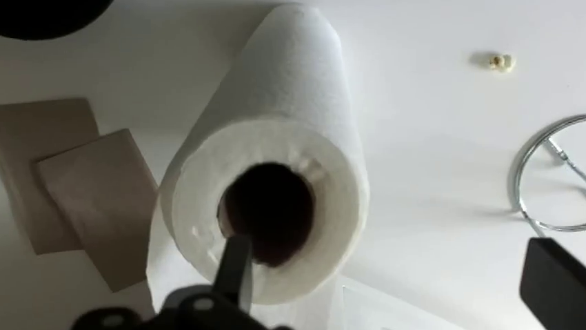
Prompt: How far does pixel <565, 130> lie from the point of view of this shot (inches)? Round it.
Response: approx. 19 inches

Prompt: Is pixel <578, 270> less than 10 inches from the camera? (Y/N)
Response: Y

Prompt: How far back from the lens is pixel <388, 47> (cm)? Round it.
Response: approx. 45 centimetres

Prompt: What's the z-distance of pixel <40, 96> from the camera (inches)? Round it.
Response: approx. 19 inches

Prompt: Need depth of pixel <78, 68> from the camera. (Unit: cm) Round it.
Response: approx. 47 centimetres

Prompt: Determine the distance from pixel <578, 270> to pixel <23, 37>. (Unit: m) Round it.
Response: approx. 0.42 metres

